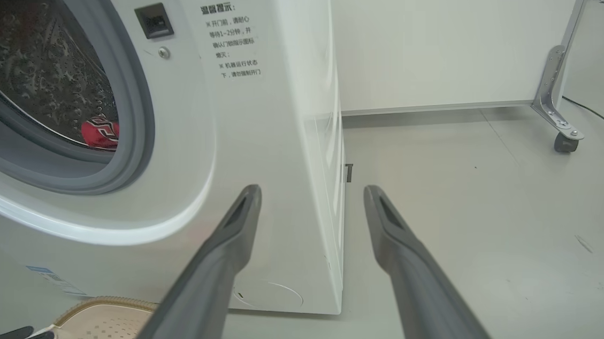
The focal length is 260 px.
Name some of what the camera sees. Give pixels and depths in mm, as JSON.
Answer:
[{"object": "steel drum", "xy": [40, 68], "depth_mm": 453}]

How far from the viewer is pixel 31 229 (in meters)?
0.359

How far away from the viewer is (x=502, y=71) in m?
0.714

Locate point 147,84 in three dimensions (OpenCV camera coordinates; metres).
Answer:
(-0.130, -0.072, 0.224)

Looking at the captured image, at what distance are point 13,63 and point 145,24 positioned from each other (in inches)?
15.09

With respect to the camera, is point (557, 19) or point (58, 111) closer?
point (58, 111)

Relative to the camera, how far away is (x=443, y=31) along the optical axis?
0.673m

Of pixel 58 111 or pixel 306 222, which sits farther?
pixel 58 111

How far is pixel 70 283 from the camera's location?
0.467 m

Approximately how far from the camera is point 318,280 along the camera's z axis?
1.175ft

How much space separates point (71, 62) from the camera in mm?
521

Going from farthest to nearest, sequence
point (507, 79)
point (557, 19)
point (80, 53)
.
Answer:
point (507, 79), point (557, 19), point (80, 53)

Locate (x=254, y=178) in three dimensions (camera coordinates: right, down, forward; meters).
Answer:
(-0.046, 0.008, 0.250)

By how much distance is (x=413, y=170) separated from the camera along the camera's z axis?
71.0cm

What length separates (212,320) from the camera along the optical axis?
62mm

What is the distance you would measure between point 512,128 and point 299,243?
0.825 meters

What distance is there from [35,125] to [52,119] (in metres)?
0.031

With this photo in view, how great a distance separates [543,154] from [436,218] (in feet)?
1.273
